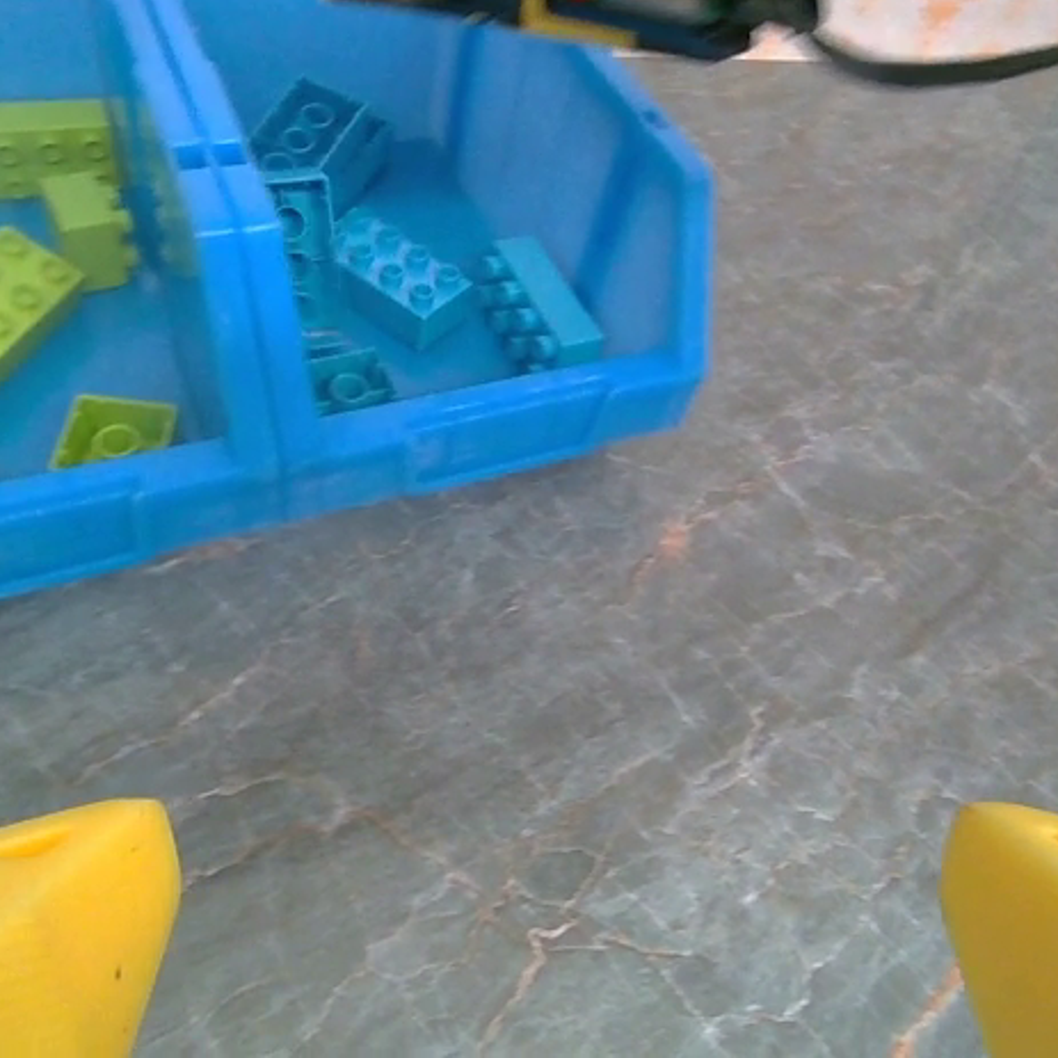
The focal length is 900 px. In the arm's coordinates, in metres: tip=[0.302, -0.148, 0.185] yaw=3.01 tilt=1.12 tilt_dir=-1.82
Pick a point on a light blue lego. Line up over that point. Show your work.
Light blue lego: pixel (549, 332)
Spot straight below the gripper: (402, 1050)
Gap right in the image: about 0.029 m
Gap up in the image: about 0.238 m
Image right, in the arm's axes = (cos(yaw), sin(yaw)) = (cos(3.01), sin(3.01)) = (-0.991, 0.131)
Image up, in the arm's axes = (-sin(yaw), cos(yaw)) = (-0.131, -0.991)
Move = gap right * image right + gap up * image up = 0.029 * (-0.991, 0.131) + 0.238 * (-0.131, -0.991) = (-0.060, -0.232) m
New position = tip + move = (0.302, -0.148) + (-0.060, -0.232) = (0.242, -0.380) m
Length of the move = sqrt((-0.060)^2 + (-0.232)^2) = 0.240 m
Lined up before moving (within 0.02 m)? 0.240 >= 0.02, so no
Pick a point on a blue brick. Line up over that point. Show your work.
Blue brick: pixel (316, 131)
Spot straight below the gripper: (402, 1050)
Gap right in the image: about -0.075 m
Gap up in the image: about 0.334 m
Image right, in the arm's axes = (cos(yaw), sin(yaw)) = (cos(3.01), sin(3.01)) = (-0.991, 0.131)
Image up, in the arm's axes = (-sin(yaw), cos(yaw)) = (-0.131, -0.991)
Move = gap right * image right + gap up * image up = -0.075 * (-0.991, 0.131) + 0.334 * (-0.131, -0.991) = (0.031, -0.341) m
New position = tip + move = (0.302, -0.148) + (0.031, -0.341) = (0.333, -0.489) m
Length of the move = sqrt(0.031^2 + (-0.341)^2) = 0.342 m
Lined up before moving (within 0.02 m)? 0.342 >= 0.02, so no
